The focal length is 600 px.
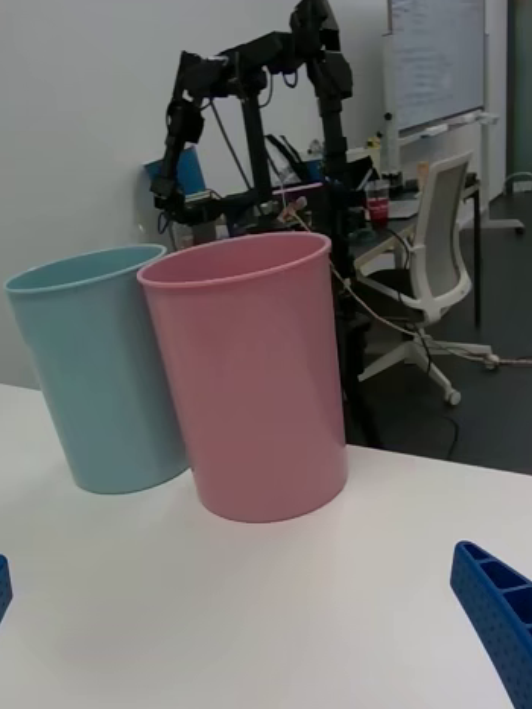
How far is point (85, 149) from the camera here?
1927 millimetres

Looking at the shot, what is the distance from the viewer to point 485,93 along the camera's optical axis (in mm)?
4588

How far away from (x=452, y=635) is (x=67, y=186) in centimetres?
182.0

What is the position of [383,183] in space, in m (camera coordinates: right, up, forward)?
(0.488, 0.710, 2.580)

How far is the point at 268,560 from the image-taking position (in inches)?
18.59

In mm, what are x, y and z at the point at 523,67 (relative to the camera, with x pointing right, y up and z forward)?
(2484, 2765, 6098)

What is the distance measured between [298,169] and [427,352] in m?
0.940

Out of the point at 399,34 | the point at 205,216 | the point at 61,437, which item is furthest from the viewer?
the point at 399,34

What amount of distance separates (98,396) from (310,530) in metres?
0.232

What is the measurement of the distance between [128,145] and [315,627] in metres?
1.974

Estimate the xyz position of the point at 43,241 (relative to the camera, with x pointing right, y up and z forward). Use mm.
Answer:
(-684, 347, 1820)

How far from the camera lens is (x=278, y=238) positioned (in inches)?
22.41

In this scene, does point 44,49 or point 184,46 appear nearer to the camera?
point 44,49

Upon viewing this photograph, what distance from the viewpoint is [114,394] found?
55.9cm

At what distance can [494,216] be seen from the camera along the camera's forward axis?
547.8 centimetres

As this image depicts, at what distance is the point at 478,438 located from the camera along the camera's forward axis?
83.83 inches

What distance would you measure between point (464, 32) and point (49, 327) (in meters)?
4.334

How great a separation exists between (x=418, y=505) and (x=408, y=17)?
11.300 ft

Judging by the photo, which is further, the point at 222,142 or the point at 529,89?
the point at 529,89

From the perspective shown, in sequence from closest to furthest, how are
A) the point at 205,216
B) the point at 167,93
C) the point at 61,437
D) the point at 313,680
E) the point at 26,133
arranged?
the point at 313,680 → the point at 61,437 → the point at 205,216 → the point at 26,133 → the point at 167,93

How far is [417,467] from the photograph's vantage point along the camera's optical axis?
56.9cm

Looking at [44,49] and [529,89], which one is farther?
[529,89]

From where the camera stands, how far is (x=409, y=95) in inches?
135.59
